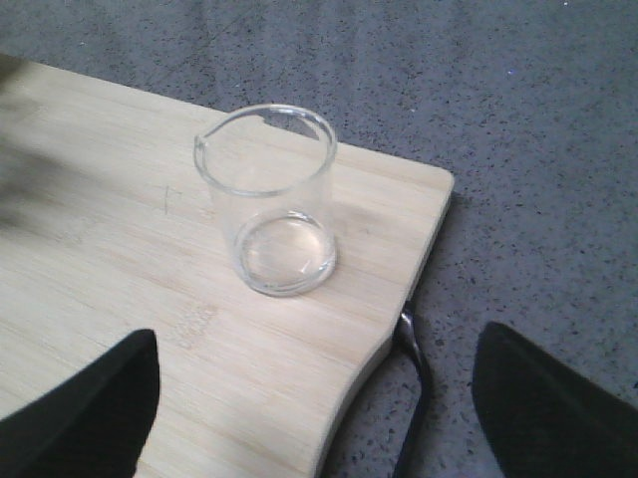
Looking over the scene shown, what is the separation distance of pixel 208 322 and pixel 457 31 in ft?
1.019

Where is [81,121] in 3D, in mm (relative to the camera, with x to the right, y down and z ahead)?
(-142, -63, 290)

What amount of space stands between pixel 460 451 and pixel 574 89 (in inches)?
10.07

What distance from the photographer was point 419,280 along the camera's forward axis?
224 millimetres

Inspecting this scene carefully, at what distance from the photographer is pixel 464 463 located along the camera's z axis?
17.0 centimetres

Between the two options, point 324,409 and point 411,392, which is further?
point 411,392

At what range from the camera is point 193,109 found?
29.4 cm

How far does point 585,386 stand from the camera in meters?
0.084

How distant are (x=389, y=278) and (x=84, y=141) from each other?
191 mm

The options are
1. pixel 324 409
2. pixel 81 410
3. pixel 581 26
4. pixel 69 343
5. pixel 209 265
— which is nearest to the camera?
pixel 81 410

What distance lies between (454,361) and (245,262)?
3.74 inches

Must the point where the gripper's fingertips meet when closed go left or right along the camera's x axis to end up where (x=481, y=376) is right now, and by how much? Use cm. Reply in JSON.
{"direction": "right", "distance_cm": 3.3}

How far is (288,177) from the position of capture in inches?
8.52

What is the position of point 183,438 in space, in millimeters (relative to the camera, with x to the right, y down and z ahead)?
(-45, 68, 160)

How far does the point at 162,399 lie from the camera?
0.101m

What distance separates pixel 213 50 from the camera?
0.383 m

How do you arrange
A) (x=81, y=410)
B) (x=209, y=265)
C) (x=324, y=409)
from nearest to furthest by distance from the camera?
1. (x=81, y=410)
2. (x=324, y=409)
3. (x=209, y=265)

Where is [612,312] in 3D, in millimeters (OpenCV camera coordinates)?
(124, 36, 210)

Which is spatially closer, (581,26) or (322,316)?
(322,316)

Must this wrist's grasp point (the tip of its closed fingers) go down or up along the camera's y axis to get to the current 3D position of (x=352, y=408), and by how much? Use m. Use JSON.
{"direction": "down", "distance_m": 0.036}

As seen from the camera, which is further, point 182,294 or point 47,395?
point 182,294

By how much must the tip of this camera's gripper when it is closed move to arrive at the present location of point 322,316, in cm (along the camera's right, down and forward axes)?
(-0.1, 0.2, 7.4)

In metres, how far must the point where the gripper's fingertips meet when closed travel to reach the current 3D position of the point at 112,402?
0.050

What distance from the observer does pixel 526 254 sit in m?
0.232

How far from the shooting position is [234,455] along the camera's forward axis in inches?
6.13

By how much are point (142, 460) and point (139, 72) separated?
0.333m

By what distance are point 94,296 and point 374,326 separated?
115 mm
